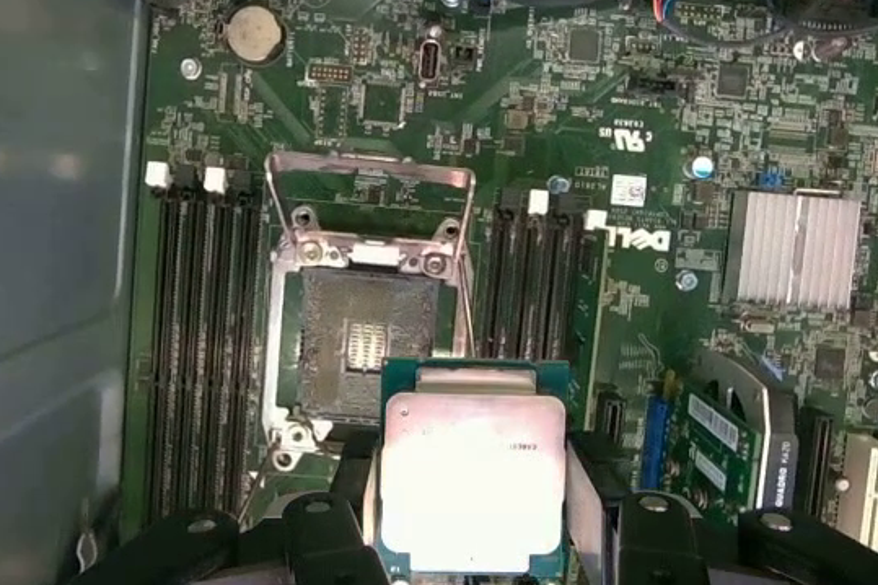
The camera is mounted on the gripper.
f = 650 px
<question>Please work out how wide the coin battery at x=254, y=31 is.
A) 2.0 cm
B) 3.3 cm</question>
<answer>A</answer>
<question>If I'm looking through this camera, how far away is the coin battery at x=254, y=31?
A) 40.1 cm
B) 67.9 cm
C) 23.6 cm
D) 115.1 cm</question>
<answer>C</answer>
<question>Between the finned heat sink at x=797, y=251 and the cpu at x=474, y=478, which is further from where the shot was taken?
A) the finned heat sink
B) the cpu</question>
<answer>A</answer>
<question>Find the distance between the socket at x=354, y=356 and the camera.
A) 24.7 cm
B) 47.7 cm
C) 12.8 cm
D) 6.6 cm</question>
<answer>A</answer>
